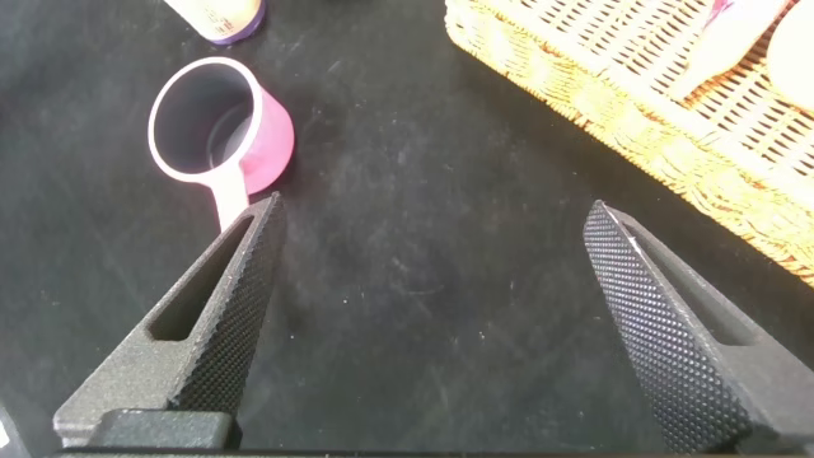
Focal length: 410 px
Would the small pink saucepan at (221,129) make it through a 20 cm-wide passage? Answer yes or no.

Yes

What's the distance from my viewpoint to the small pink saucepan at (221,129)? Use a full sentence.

The estimated depth of the small pink saucepan at (221,129) from the camera is 33.8 cm.

